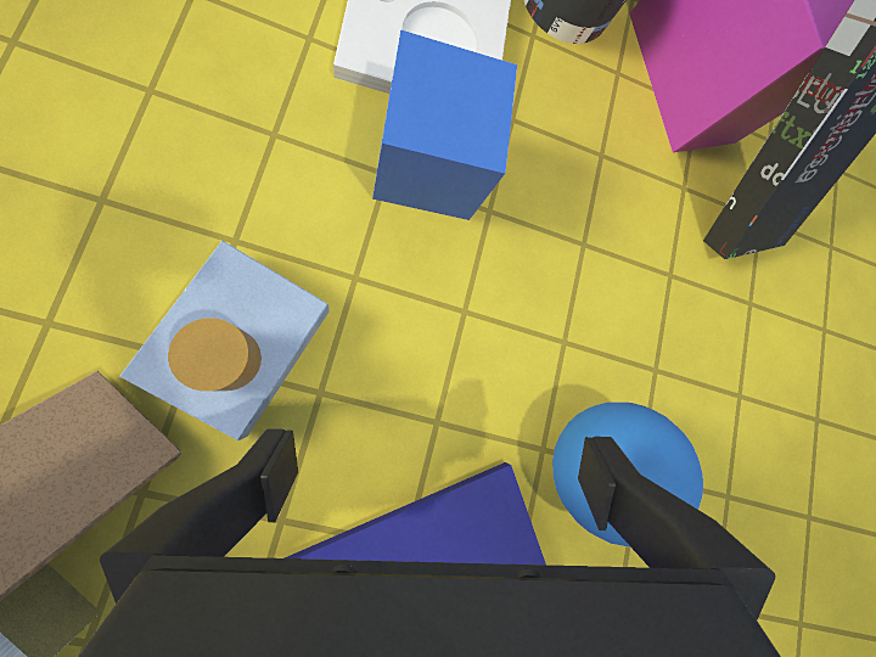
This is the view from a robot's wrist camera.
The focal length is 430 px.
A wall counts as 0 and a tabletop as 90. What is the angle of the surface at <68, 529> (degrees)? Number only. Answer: 58
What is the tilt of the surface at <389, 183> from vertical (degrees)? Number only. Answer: 0
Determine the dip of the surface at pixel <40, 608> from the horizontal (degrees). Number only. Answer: 90
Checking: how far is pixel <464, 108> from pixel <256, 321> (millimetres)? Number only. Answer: 114
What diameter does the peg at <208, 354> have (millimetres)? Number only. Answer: 23
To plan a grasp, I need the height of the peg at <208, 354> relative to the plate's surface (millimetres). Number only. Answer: 25
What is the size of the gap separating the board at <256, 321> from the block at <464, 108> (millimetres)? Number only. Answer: 55
